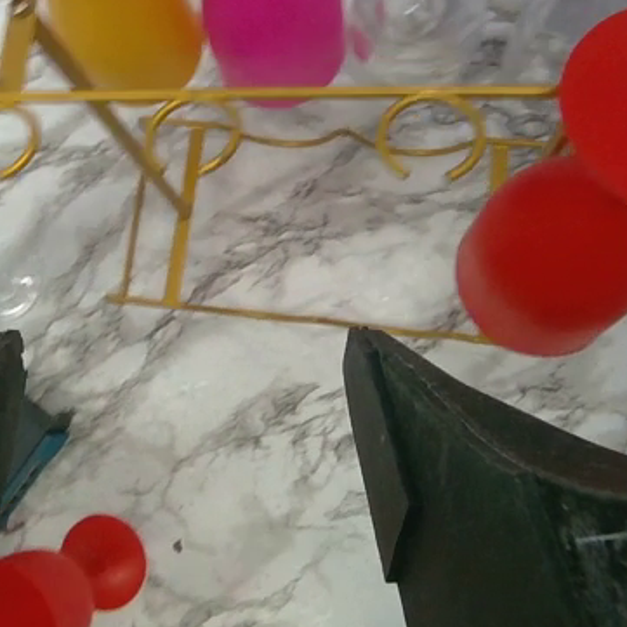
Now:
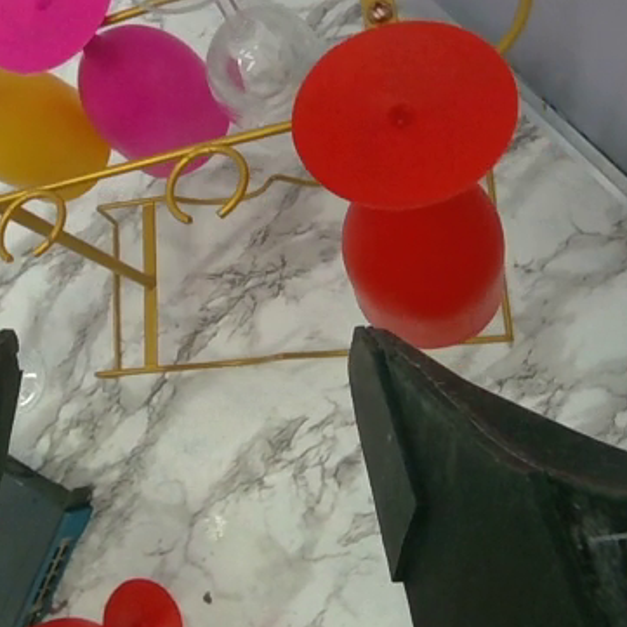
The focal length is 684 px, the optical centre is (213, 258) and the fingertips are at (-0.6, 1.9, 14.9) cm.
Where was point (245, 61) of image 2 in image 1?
[409, 1]
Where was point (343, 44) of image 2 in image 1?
out of view
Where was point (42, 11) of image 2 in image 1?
out of view
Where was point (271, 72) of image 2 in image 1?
[431, 20]
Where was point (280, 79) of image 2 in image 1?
[428, 30]
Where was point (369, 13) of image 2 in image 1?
out of view
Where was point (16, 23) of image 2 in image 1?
out of view
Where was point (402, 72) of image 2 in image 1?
out of view
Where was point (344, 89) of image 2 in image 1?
[621, 62]
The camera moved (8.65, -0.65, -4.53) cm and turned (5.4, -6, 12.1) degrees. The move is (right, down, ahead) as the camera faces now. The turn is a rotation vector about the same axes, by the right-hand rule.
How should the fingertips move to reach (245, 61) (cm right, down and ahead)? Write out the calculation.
In image 1: (409, 1)
Lens distortion: small
Without the rotation = (409, 1) rotated by (-5.4, 6, -12.1) degrees = (428, 23)
Shift in x = 428 − 245 = 183 px
Pixels from centre = 428 − 213 = 215 px
Depth = (focal length × move right − pixels from centre × move ahead) / shift = (684 × 8.65 − 215 × (-4.53)) / 183 = (5916.6 − (-973.95)) / 183 = 6890.55 / 183 = 37.7 cm
Right of the camera = (x − centre x) × depth / focal length = (245 − 213) × 37.7 / 684 = 1.8 cm
Down from the camera = (y − centre y) × depth / focal length = (61 − 258) × 37.7 / 684 = -10.9 cm
Offset = (right, down, depth) − fingertips = (1.8, -10.9, 37.7) − (-0.6, 1.9, 14.9) = (2.4, -12.8, 22.8) cm
Is that point where the fingertips would close? no
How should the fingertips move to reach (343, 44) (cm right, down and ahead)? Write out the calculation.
In image 1: out of view, so can't triangulate
Depth by eye ≈ 24.8 cm
Right of the camera = (x − centre x) × depth / focal length = (343 − 213) × 24.8 / 684 = 4.7 cm
Down from the camera = (y − centre y) × depth / focal length = (44 − 258) × 24.8 / 684 = -7.8 cm
Offset = (right, down, depth) − fingertips = (4.7, -7.8, 24.8) − (-0.6, 1.9, 14.9) = (5.3, -9.7, 9.9) cm
Is that point where the fingertips would close? no
